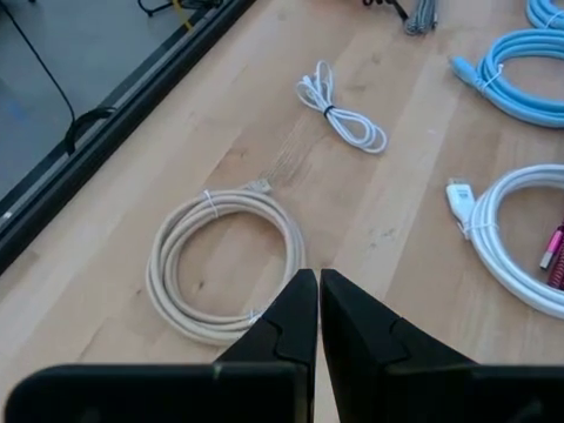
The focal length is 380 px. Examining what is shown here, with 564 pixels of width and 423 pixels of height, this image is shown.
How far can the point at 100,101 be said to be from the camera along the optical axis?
186.3 centimetres

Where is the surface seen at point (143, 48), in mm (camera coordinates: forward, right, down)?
(2085, -760, -895)

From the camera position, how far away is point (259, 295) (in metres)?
0.295

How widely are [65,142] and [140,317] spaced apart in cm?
167.0

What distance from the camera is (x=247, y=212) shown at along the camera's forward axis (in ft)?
1.114

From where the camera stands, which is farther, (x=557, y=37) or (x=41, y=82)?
(x=41, y=82)

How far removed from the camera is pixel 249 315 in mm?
284

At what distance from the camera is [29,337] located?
0.960 ft

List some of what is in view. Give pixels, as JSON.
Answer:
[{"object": "beige cable coil", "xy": [223, 264]}]

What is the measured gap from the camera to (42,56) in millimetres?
2142

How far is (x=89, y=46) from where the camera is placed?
2.159 m

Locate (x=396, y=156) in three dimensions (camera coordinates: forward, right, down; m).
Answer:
(0.359, 0.107, -0.051)

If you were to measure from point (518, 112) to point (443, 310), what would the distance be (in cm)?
21.7

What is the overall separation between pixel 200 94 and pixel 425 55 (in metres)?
0.262

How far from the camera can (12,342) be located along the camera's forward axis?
29.2cm

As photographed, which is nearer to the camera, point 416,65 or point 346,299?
point 346,299

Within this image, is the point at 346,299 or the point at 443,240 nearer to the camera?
the point at 346,299

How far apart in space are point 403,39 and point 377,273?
310mm
